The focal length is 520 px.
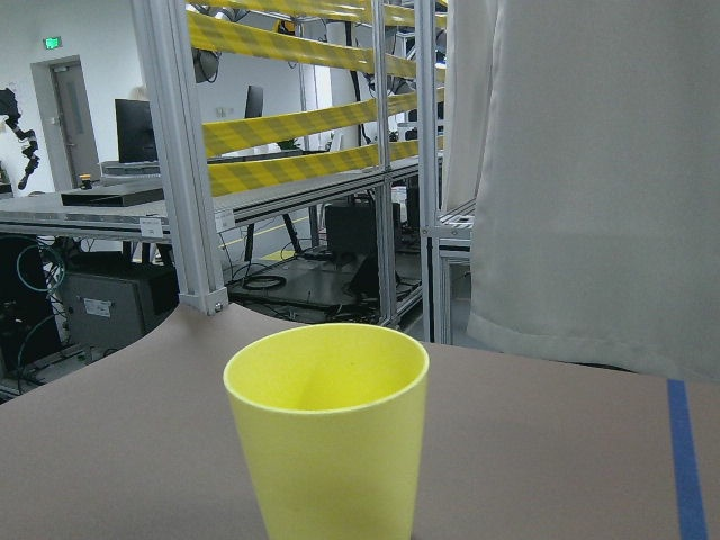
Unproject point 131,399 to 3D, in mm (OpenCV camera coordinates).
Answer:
(-163, 91, 372)

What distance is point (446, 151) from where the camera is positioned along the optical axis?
1.156 metres

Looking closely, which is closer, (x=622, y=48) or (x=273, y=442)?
(x=273, y=442)

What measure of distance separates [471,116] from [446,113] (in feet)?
0.249

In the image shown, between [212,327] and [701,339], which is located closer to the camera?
[212,327]

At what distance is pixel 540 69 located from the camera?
0.860 metres

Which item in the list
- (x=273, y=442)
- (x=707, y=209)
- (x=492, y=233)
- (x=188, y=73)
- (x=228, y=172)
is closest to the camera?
(x=273, y=442)

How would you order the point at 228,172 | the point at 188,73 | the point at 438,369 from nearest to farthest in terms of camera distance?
1. the point at 438,369
2. the point at 188,73
3. the point at 228,172

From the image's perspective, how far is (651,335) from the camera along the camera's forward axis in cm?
88.5

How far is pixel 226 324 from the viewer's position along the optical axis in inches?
18.91

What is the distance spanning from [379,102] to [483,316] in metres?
1.416

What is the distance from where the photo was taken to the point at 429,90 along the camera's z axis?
0.953 meters

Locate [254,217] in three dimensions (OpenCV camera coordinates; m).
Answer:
(-0.302, -0.156, 1.499)

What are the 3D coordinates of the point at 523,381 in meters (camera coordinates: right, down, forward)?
(0.113, 0.076, 0.360)

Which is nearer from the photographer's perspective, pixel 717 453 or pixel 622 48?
pixel 717 453

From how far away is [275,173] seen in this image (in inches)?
65.04

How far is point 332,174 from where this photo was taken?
1953mm

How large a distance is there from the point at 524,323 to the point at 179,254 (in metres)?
0.693

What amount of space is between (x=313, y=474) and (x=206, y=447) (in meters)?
0.163

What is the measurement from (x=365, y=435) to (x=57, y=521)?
18.9 centimetres

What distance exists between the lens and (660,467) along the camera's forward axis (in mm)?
267

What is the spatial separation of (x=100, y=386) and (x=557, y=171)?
0.772 m

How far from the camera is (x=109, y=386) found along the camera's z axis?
39.4cm
